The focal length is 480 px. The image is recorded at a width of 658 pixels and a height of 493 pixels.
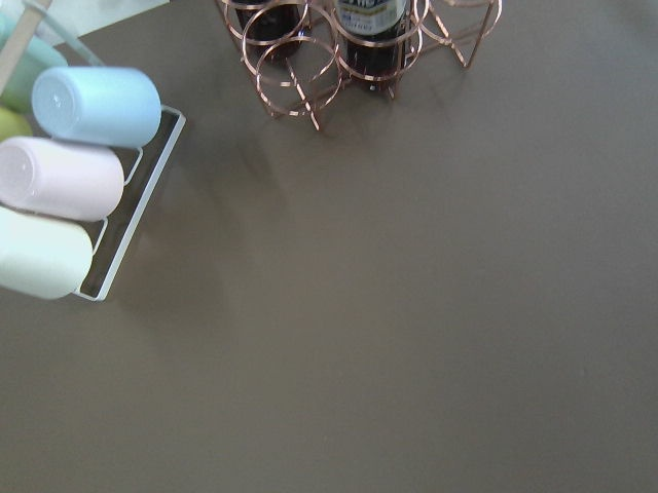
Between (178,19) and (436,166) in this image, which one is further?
(178,19)

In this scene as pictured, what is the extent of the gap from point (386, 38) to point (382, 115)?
0.282 feet

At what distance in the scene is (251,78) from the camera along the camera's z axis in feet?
1.749

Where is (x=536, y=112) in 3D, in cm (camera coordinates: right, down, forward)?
(21.9, -14.5, 50.6)

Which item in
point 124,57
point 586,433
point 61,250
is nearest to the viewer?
point 61,250

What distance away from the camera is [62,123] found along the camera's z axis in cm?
38.0

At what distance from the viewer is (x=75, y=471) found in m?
0.478

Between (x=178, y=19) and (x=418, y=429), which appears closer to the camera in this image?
(x=418, y=429)

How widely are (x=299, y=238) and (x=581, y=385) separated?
0.311m

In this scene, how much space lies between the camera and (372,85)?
52.1 centimetres

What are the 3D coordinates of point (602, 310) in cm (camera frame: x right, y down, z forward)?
(26.8, 6.0, 46.8)

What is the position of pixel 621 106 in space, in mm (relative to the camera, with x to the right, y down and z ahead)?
(307, -150, 500)

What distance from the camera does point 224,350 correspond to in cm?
48.7

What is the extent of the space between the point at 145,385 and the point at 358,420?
21.8 cm

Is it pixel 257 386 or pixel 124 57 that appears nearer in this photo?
pixel 257 386

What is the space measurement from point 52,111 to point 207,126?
0.174 m

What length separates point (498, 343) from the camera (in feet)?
1.541

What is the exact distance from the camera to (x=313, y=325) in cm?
48.5

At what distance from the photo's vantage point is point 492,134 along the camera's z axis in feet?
1.659

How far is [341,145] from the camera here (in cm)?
51.6

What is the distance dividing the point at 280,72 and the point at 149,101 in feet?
0.535

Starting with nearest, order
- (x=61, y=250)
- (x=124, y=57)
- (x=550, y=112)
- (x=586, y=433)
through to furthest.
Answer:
(x=61, y=250) < (x=586, y=433) < (x=550, y=112) < (x=124, y=57)

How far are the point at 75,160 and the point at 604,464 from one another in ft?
1.779
